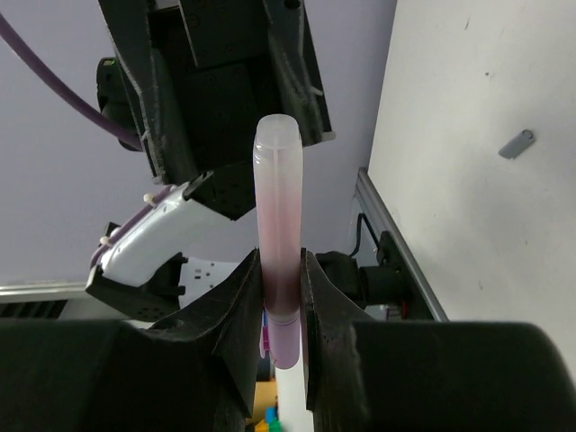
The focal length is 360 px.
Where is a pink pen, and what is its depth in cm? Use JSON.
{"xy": [279, 141], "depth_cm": 10.4}
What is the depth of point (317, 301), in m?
0.09
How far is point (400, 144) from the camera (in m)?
0.57
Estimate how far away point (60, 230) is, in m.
0.78
